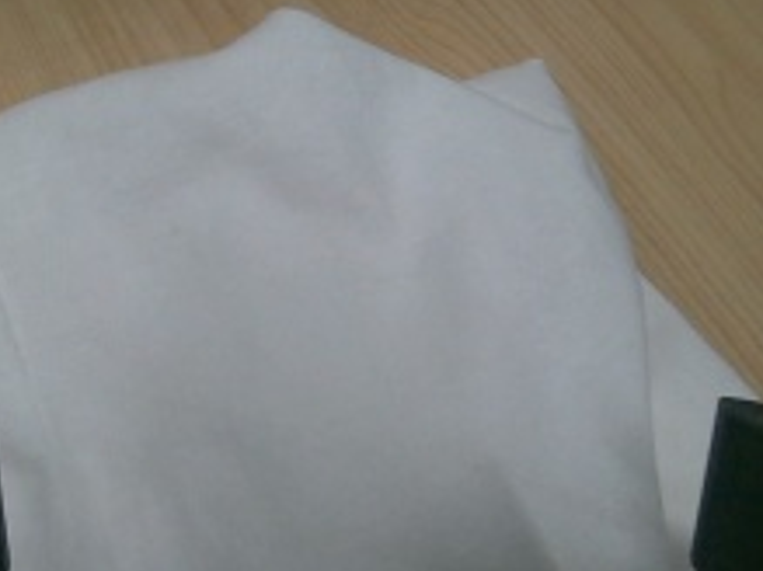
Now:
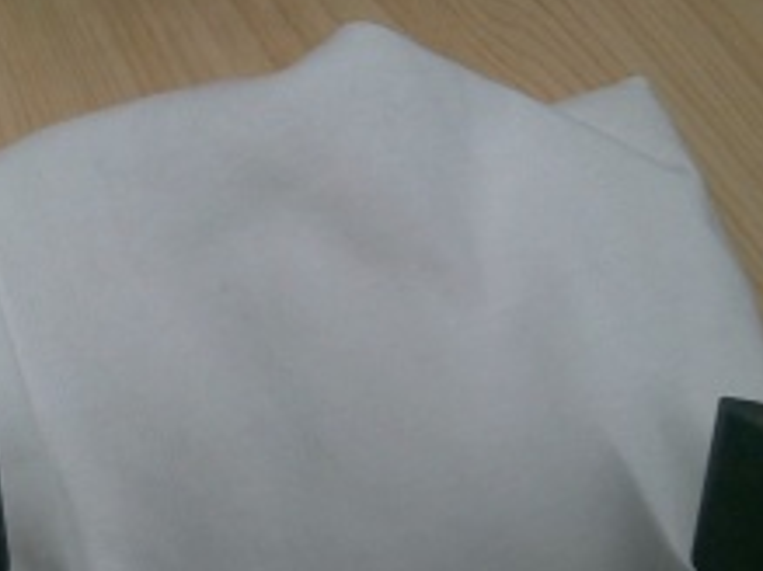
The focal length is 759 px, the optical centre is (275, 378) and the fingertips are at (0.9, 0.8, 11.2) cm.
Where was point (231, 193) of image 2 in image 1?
[179, 151]
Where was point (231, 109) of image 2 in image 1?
[177, 81]
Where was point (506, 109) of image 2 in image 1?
[416, 81]
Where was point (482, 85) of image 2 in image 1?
[396, 61]
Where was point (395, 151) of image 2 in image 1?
[318, 114]
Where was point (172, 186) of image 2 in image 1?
[128, 147]
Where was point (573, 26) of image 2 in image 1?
[487, 19]
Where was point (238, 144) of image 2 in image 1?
[184, 110]
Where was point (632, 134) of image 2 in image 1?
[526, 102]
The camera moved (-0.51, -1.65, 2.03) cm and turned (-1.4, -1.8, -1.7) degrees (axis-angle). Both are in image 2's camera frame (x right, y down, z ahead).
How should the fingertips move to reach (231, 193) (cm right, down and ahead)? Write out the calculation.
Same point in image 1: (179, 151)
Lens distortion: small
Without the rotation = (179, 151) rotated by (1.4, 1.8, 1.7) degrees = (210, 129)
Parallax in y = 129 - 193 = -64 px
Pixels from centre = 129 - 378 = -249 px
Depth = (focal length * move down - pixels from centre * move ahead) / parallax = (759 * (-1.65) - (-249) * 2.03) / (-64) = (-1252.35 - (-505.47)) / (-64) = -746.88 / (-64) = 11.7 cm
Right of the camera = (x - centre x) * depth / focal length = (231 - 275) * 11.7 / 759 = -0.7 cm
Down from the camera = (y - centre y) * depth / focal length = (193 - 378) * 11.7 / 759 = -2.9 cm
Offset = (right, down, depth) - fingertips = (-0.7, -2.9, 11.7) - (0.9, 0.8, 11.2) = (-1.6, -3.7, 0.5) cm
If I closed now, would that point be between the fingertips? no
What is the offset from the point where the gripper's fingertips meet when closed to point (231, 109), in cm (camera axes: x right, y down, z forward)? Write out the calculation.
Same point in image 1: (177, 81)
Lens distortion: small
Without the rotation = (177, 81) rotated by (1.4, 1.8, 1.7) degrees = (209, 58)
Parallax in y = 58 - 109 = -51 px
Pixels from centre = 58 - 378 = -320 px
Depth = (focal length * move down - pixels from centre * move ahead) / parallax = (759 * (-1.65) - (-320) * 2.03) / (-51) = (-1252.35 - (-649.6)) / (-51) = -602.75 / (-51) = 11.8 cm
Right of the camera = (x - centre x) * depth / focal length = (231 - 275) * 11.8 / 759 = -0.7 cm
Down from the camera = (y - centre y) * depth / focal length = (109 - 378) * 11.8 / 759 = -4.2 cm
Offset = (right, down, depth) - fingertips = (-0.7, -4.2, 11.8) - (0.9, 0.8, 11.2) = (-1.6, -5.0, 0.6) cm
If I closed now, would that point be between the fingertips? no
